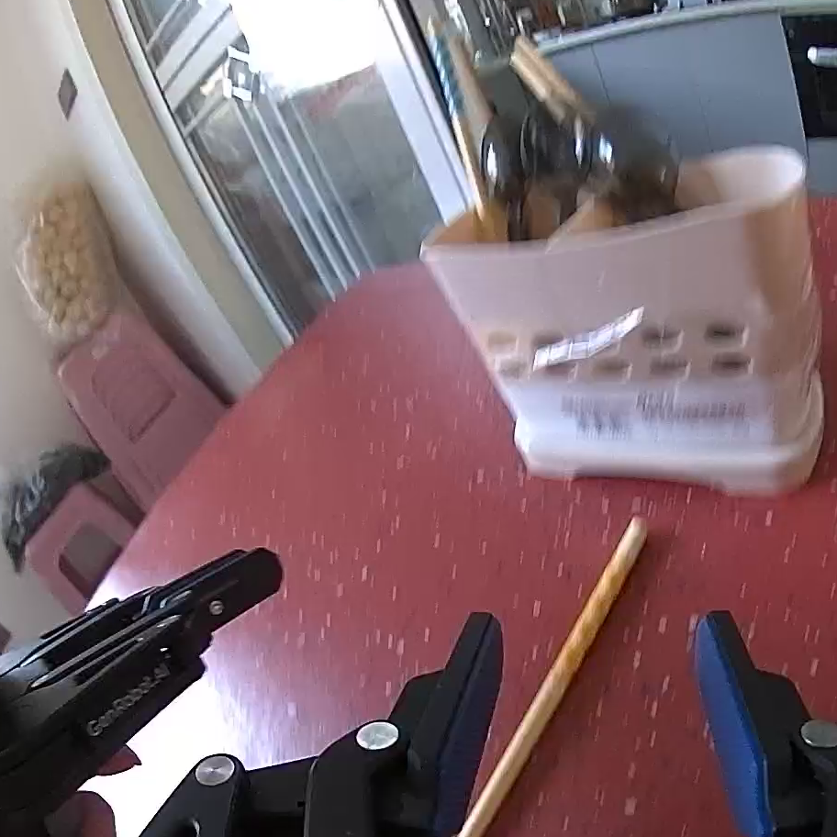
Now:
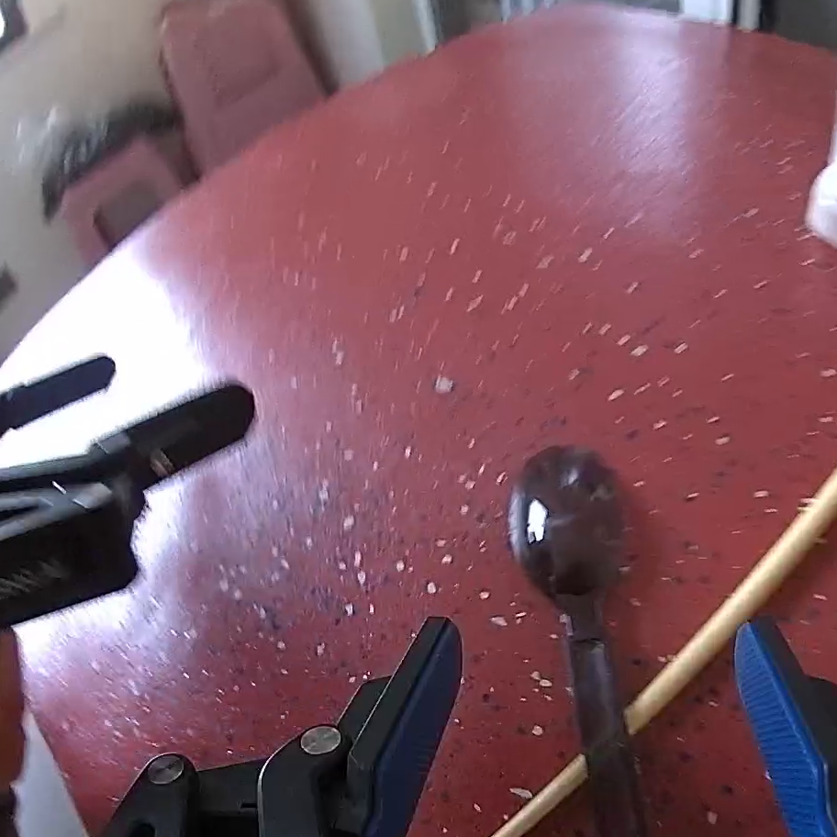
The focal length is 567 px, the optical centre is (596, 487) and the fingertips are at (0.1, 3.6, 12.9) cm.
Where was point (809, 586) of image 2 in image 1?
[529, 797]
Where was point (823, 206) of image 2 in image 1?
[525, 449]
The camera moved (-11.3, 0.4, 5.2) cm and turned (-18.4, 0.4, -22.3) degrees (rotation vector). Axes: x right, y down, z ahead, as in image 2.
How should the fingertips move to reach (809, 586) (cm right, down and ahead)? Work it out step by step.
Same point in image 1: (529, 797)
Lens distortion: too large to triangulate
Estimated depth ≈ 15.0 cm
Right of the camera ≈ 6.0 cm
Down from the camera ≈ 2.8 cm
Offset = (right, down, depth) - fingertips = (6.0, 2.8, 15.0) - (0.1, 3.6, 12.9) = (5.9, -0.8, 2.1) cm
Is that point where the fingertips would close? no
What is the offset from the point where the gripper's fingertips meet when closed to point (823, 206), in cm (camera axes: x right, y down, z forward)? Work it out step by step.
Same point in image 1: (525, 449)
Lens distortion: too large to triangulate
Estimated depth ≈ 21.5 cm
Right of the camera ≈ 10.1 cm
Down from the camera ≈ -12.5 cm
Offset = (right, down, depth) - fingertips = (10.1, -12.5, 21.5) - (0.1, 3.6, 12.9) = (10.0, -16.1, 8.6) cm
Is that point where the fingertips would close? no
